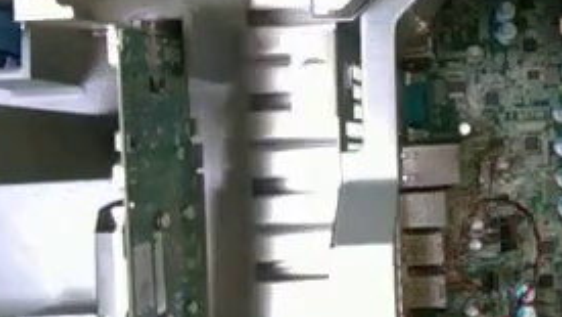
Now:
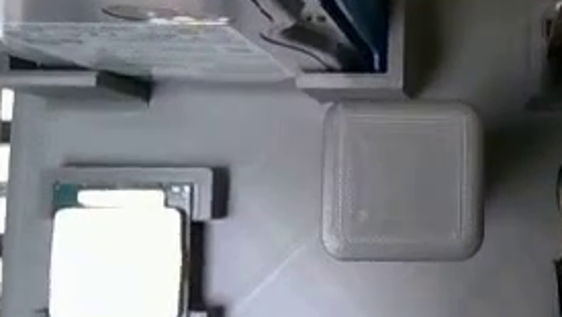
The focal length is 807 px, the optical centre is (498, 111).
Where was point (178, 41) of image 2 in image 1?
out of view
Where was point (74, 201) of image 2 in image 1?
out of view
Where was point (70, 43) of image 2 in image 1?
out of view
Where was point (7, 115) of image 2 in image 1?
out of view
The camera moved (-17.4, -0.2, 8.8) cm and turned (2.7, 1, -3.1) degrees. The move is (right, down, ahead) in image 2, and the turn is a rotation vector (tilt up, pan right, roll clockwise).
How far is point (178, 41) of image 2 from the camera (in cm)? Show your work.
In image 1: out of view, so can't triangulate
Estimated depth ~ 20.5 cm
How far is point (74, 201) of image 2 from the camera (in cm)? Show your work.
In image 1: out of view, so can't triangulate
Estimated depth ~ 26.7 cm
